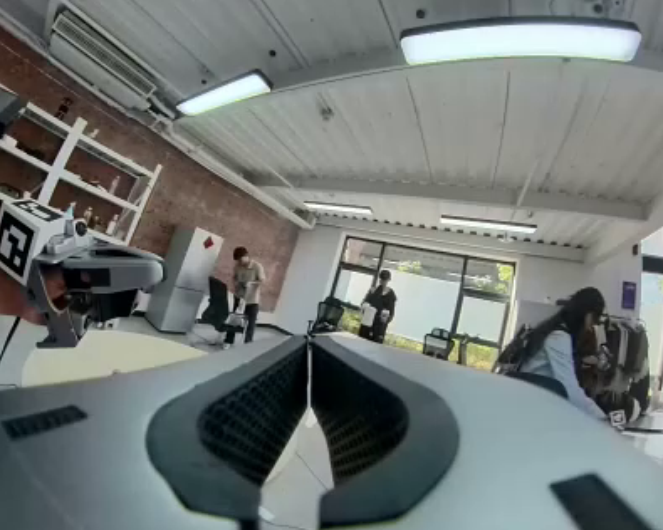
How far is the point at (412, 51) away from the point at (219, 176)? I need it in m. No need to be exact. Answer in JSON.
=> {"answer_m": 3.85}
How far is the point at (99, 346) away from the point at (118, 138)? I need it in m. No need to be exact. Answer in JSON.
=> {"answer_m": 3.08}
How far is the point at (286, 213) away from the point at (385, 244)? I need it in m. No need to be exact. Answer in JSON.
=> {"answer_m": 2.20}
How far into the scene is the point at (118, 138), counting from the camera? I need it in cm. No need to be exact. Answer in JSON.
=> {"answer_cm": 239}
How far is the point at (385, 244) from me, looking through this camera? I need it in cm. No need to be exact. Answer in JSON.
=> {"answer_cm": 540}
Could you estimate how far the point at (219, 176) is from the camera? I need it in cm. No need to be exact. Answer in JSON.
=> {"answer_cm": 397}
